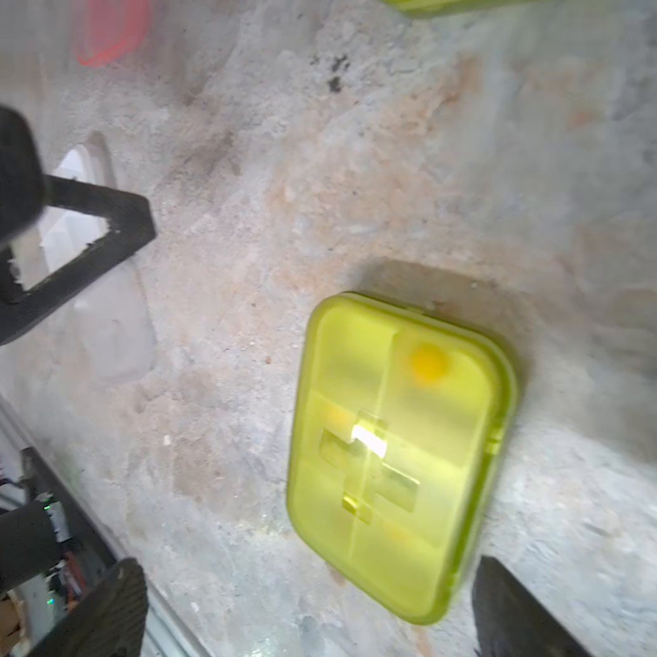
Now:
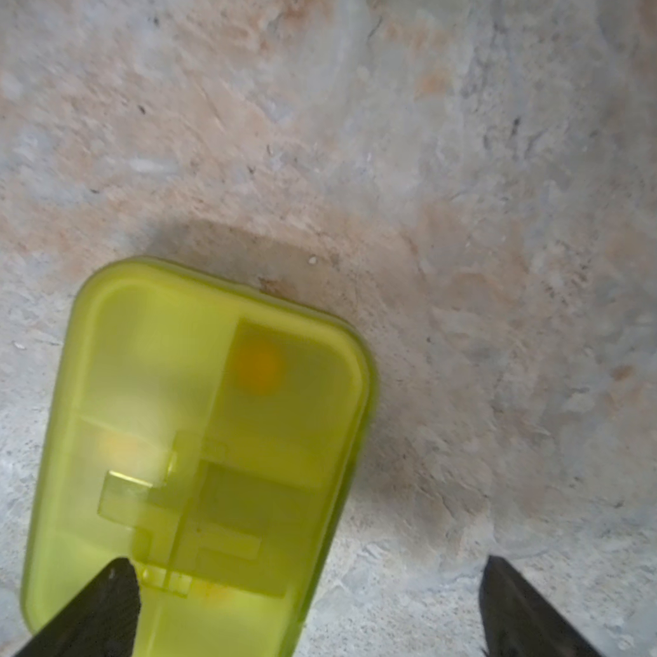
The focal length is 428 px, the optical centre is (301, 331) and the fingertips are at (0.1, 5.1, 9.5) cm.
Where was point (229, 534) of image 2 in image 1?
[398, 489]
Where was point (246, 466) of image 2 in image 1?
[405, 437]
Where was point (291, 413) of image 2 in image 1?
[439, 405]
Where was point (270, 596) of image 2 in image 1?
[429, 543]
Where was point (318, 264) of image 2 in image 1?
[479, 287]
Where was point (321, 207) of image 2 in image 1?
[480, 242]
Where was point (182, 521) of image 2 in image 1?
[365, 469]
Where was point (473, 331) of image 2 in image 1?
[646, 349]
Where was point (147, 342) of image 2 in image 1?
[350, 348]
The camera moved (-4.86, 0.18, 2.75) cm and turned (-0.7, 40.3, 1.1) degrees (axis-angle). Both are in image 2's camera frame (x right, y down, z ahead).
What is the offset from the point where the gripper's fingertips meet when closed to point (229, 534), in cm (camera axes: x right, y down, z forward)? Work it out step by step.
In image 1: (398, 489)
Lens distortion: small
With the camera's turn undone = (398, 489) rotated by (0.7, -40.3, -1.1) degrees = (82, 499)
Shift in x = 82 - 229 = -147 px
Pixels from centre = 82 - 301 = -219 px
Depth = (focal length * move right - pixels from centre * move ahead) / shift = (428 * (-4.86) - (-219) * 2.75) / (-147) = (-2080.08 - (-602.25)) / (-147) = -1477.83 / (-147) = 10.1 cm
Right of the camera: about -1.7 cm
Down from the camera: about 4.4 cm
From the fingertips = (right, down, depth) - fingertips = (-1.7, 4.4, 10.1) - (0.1, 5.1, 9.5) = (-1.8, -0.7, 0.6) cm
Would the fingertips close on that exact spot? maybe
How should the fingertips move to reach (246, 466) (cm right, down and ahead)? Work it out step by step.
In image 1: (405, 437)
Lens distortion: small
With the camera's turn undone = (405, 437) rotated by (0.7, -40.3, -1.1) degrees = (89, 441)
Shift in x = 89 - 246 = -157 px
Pixels from centre = 89 - 301 = -212 px
Depth = (focal length * move right - pixels from centre * move ahead) / shift = (428 * (-4.86) - (-212) * 2.75) / (-157) = (-2080.08 - (-583)) / (-157) = -1497.08 / (-157) = 9.5 cm
Right of the camera: about -1.2 cm
Down from the camera: about 2.8 cm
From the fingertips = (right, down, depth) - fingertips = (-1.2, 2.8, 9.5) - (0.1, 5.1, 9.5) = (-1.3, -2.3, 0.0) cm
Would the fingertips close on that exact spot? no
